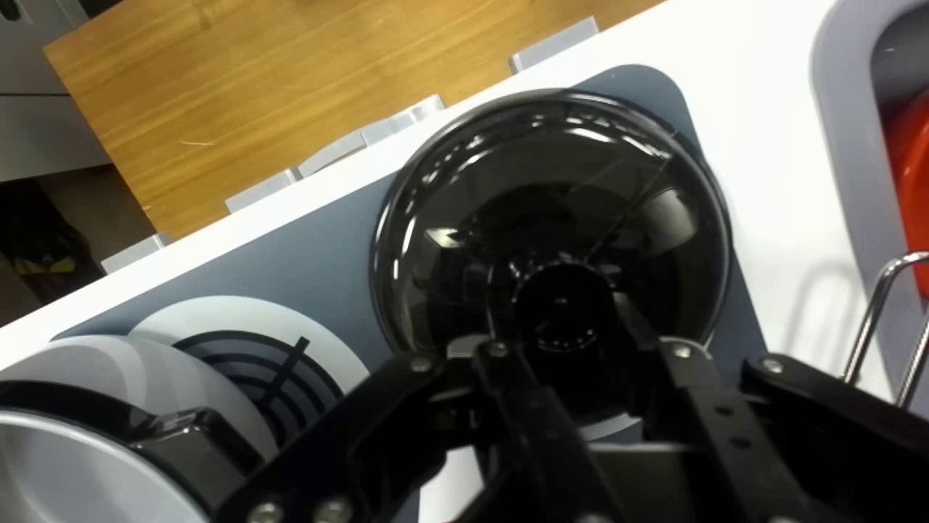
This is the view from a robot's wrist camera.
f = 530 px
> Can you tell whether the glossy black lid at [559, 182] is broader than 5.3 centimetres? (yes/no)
yes
